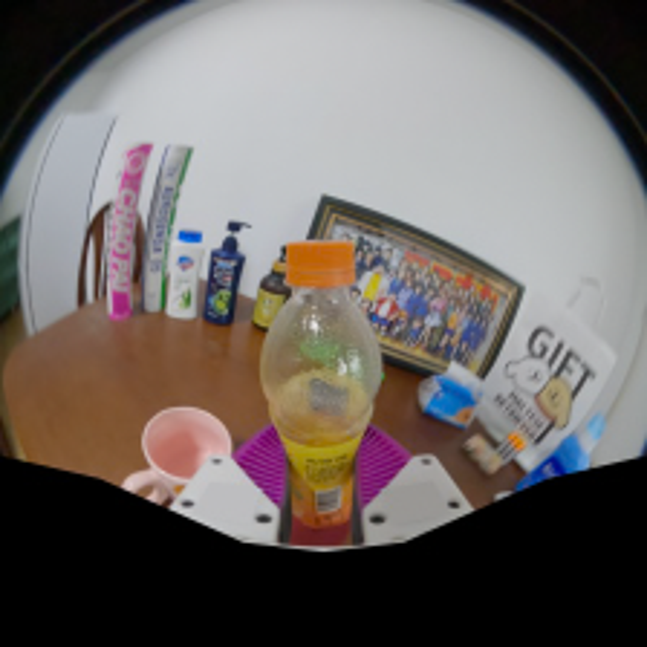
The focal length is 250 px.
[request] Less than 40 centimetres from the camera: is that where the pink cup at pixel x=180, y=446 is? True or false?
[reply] true
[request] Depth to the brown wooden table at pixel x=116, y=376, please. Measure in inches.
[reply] 12.2 inches
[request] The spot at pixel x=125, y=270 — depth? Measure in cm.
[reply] 39.8 centimetres
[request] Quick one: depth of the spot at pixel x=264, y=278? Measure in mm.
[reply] 575 millimetres
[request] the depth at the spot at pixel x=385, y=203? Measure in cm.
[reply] 61.3 centimetres
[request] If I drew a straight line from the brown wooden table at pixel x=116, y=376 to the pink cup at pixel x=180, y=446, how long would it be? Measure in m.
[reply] 0.208 metres
